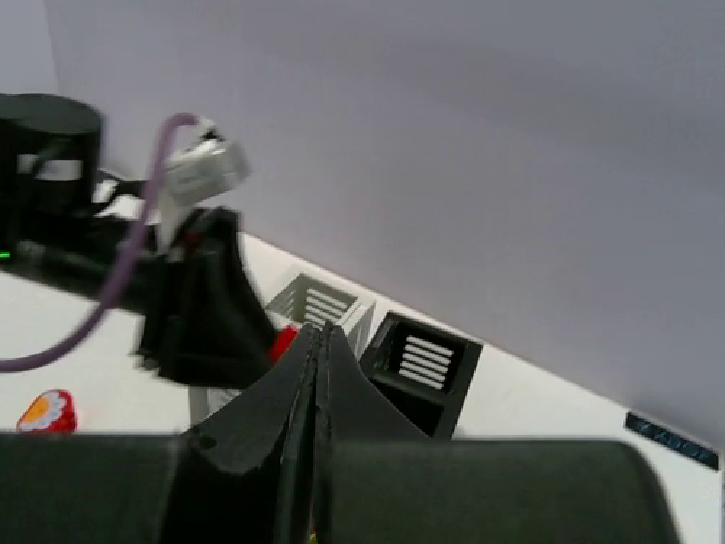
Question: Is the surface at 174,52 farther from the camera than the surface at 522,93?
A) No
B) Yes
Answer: B

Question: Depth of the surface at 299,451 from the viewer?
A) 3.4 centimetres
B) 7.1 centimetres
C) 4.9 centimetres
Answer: B

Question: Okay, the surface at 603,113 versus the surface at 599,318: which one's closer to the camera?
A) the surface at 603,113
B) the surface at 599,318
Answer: A

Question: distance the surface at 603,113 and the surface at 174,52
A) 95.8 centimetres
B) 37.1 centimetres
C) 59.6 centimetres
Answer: C

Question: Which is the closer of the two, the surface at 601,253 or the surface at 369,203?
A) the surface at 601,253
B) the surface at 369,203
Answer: A

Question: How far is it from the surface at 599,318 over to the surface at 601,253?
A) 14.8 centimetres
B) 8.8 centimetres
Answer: B

